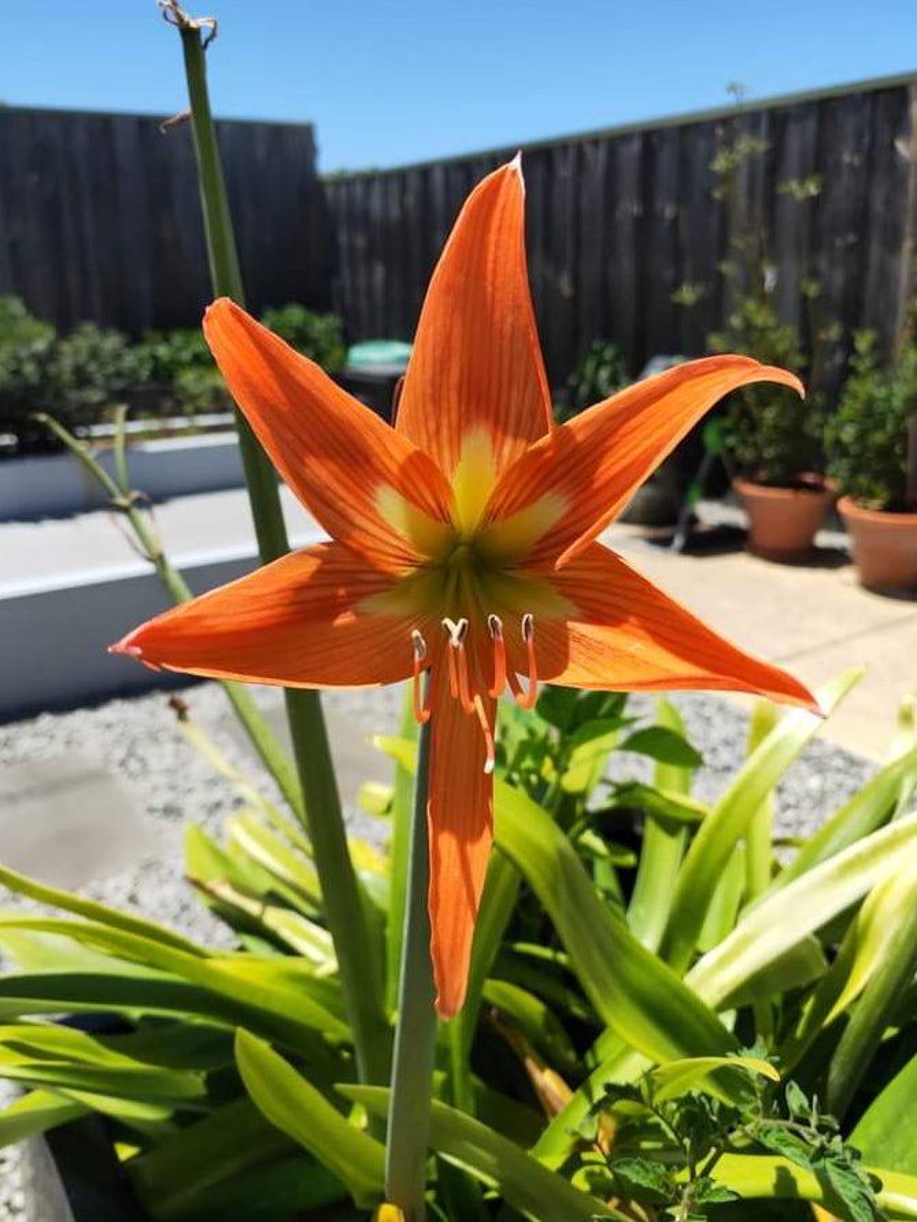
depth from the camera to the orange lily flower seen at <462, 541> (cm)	33
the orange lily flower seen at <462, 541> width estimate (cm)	15
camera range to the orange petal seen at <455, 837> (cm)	33
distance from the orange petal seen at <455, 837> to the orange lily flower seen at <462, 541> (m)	0.06
